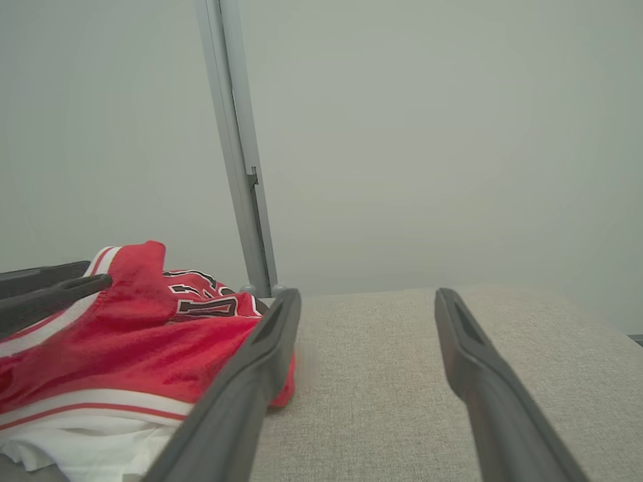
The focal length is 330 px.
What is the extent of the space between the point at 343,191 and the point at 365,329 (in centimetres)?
39.4

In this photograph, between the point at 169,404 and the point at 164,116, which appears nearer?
the point at 169,404

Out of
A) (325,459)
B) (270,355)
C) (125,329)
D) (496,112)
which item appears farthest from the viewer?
(496,112)

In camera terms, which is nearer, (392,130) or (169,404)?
(169,404)

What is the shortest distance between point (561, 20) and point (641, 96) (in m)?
0.22

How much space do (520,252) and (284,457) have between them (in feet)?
2.24

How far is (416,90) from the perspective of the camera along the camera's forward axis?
0.62m

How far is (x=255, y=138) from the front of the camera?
0.68 m

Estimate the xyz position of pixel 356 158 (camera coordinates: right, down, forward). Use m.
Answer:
(0.071, -0.164, 0.667)

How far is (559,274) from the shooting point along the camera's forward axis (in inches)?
27.46

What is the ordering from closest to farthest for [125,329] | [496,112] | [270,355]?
[270,355], [125,329], [496,112]

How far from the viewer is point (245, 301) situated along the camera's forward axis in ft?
1.02

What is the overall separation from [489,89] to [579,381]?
0.55 m

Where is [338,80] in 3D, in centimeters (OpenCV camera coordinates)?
(3.3, -29.3, 62.7)

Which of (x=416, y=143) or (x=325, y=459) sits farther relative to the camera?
(x=416, y=143)

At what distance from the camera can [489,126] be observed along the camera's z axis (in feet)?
2.04

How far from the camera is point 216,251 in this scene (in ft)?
2.49

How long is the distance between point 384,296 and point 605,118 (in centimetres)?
58.5

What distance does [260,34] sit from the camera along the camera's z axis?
61.8cm

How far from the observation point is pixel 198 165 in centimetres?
70.3

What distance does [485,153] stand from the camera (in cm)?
63.7

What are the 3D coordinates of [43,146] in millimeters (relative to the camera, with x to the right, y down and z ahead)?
(-539, -182, 707)

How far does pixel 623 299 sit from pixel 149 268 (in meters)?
0.97
